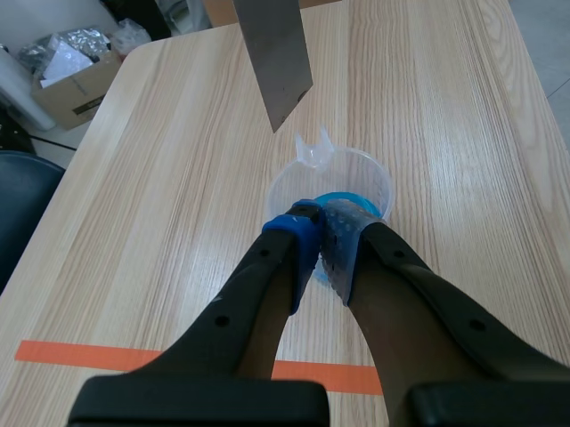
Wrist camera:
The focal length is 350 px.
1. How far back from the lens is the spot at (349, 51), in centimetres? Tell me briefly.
The camera is 47.4 cm from the spot at (349, 51).
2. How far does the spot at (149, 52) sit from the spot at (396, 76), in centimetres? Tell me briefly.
Approximately 44.9 cm.
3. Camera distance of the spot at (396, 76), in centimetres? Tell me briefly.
Somewhere near 42.5 cm.
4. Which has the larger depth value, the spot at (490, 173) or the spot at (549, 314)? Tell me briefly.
The spot at (490, 173) is more distant.
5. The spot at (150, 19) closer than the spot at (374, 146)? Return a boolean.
false
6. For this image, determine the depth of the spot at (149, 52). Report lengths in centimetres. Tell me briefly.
Approximately 62.5 cm.
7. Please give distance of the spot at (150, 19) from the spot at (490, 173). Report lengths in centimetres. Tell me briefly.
Best guess: 234.6 cm.
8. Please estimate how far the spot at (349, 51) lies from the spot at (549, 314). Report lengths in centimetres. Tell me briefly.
About 38.7 cm, straight-line.
